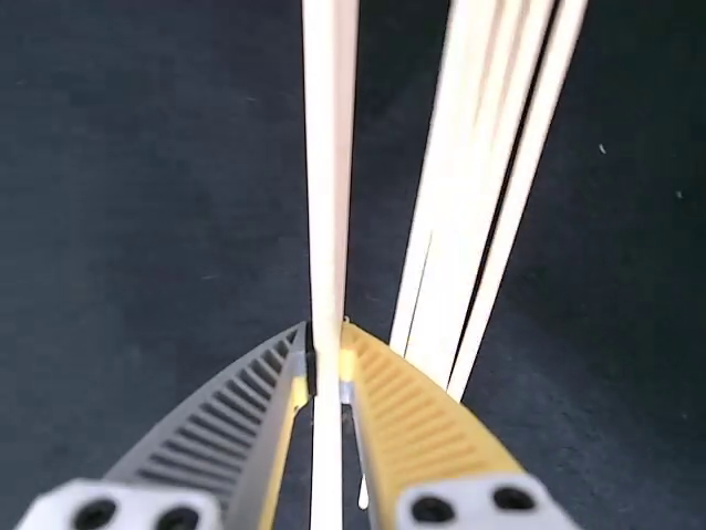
pixel 632,20 range from camera (cm): 13.2
depth reading for pixel 137,458 (cm): 8.2
sensor-to-pixel 650,491 distance (cm): 18.3
camera range to pixel 24,167 (cm): 17.0
measured depth of pixel 305,121 (cm): 15.2
camera range to pixel 186,48 (cm): 14.8
pixel 137,458–pixel 305,121 distance (cm): 10.5
